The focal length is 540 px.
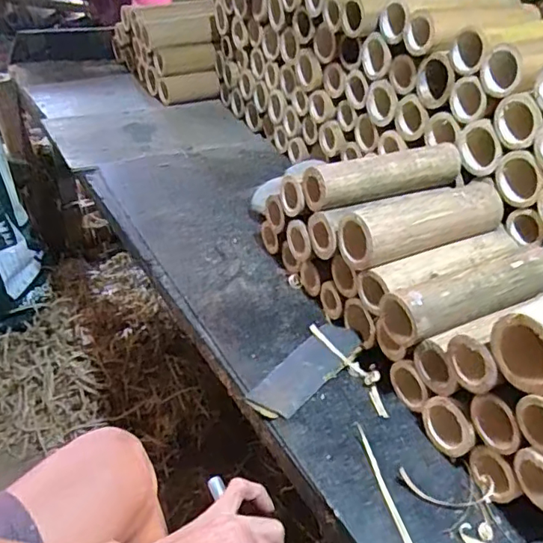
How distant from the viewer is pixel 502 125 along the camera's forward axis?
0.56 metres

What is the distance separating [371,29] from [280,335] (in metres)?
0.41

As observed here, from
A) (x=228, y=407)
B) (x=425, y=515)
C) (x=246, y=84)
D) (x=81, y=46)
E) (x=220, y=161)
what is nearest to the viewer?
(x=425, y=515)

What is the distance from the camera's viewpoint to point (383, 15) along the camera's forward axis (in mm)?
659

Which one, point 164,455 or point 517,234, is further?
point 164,455

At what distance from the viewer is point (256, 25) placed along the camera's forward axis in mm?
911

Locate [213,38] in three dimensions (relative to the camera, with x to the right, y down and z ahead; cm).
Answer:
(-11.5, -46.2, 107.2)

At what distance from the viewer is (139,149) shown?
3.033 feet

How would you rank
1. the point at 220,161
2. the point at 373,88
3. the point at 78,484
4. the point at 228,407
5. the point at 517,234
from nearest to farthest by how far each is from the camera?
the point at 78,484 → the point at 517,234 → the point at 373,88 → the point at 220,161 → the point at 228,407

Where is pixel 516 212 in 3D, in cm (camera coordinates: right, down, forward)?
(26.3, -6.4, 58.0)

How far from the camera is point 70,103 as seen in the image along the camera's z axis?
107.8 centimetres

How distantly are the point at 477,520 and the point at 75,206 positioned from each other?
118.2cm

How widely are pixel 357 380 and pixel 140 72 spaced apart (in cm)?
92.8

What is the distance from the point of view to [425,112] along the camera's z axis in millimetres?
656

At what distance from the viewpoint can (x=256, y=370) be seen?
54.1cm

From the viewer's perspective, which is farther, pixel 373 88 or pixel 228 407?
pixel 228 407

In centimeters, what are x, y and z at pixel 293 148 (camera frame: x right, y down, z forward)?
(3.7, -20.7, 90.8)

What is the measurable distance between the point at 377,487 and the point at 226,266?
32.5cm

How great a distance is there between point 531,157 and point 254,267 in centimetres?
33.2

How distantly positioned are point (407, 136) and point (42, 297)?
0.94 meters

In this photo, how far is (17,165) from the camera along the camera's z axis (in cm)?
124.2

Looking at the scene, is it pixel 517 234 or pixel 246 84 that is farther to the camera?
pixel 246 84

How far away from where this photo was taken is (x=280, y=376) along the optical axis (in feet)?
1.75
